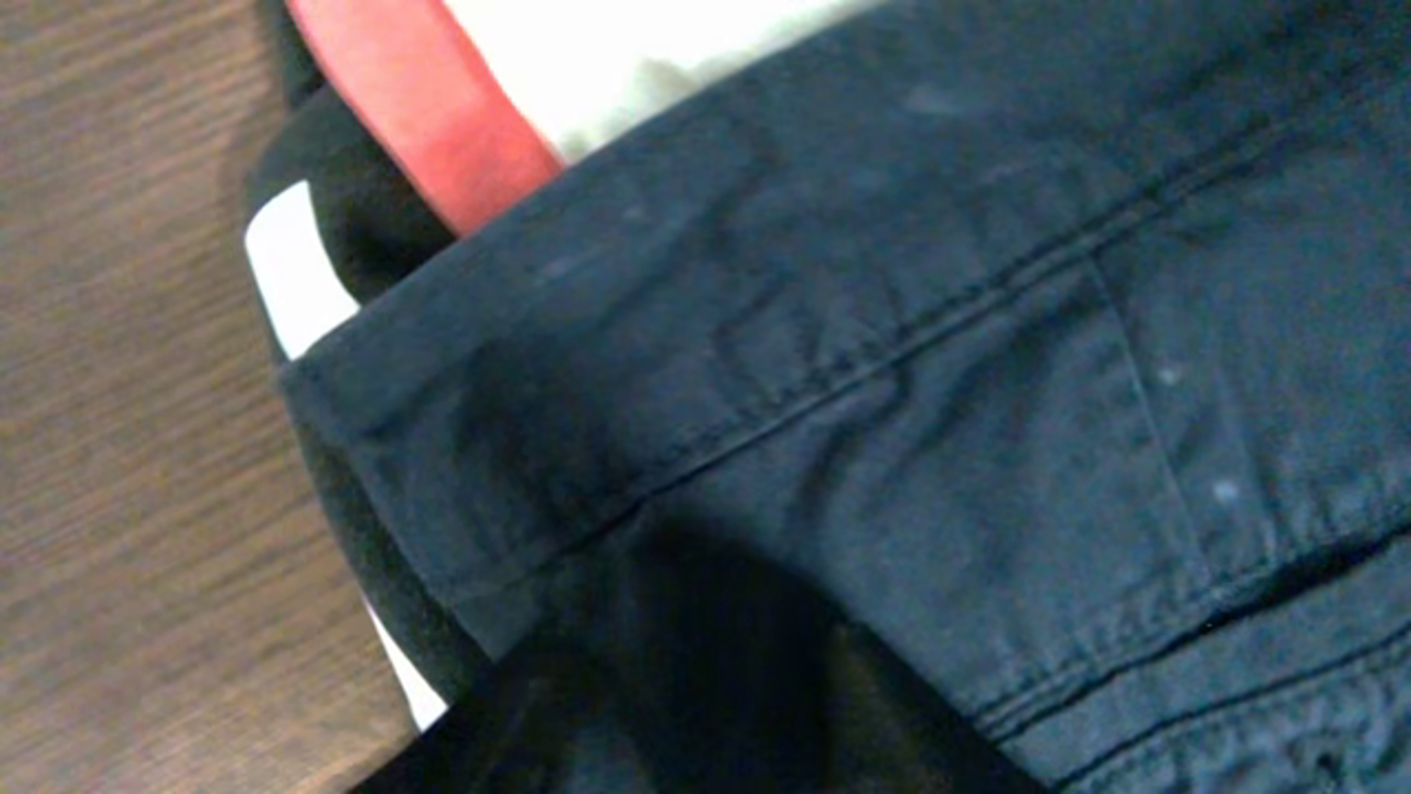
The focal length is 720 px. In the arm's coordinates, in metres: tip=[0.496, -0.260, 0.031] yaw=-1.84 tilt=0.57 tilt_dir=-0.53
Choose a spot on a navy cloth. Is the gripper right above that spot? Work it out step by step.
Navy cloth: at (938, 331)
Spot straight below the gripper: (697, 657)
Offset right in the picture ≈ 0.030 m
Offset up in the picture ≈ 0.042 m
Picture right, in the arm's axes = (cos(yaw), sin(yaw)) = (cos(-1.84), sin(-1.84)) = (-0.266, -0.964)
Picture up, in the arm's axes = (-sin(yaw), cos(yaw)) = (0.964, -0.266)
Move = offset right × picture right + offset up × picture up = 0.030 × (-0.266, -0.964) + 0.042 × (0.964, -0.266) = (0.033, -0.040) m
Target = tip + move = (0.496, -0.260) + (0.033, -0.040) = (0.529, -0.300) m
Distance to move = √(0.033² + (-0.040)²) = 0.052 m
Lined up (within 0.02 m)? 0.052 ≥ 0.02, so no
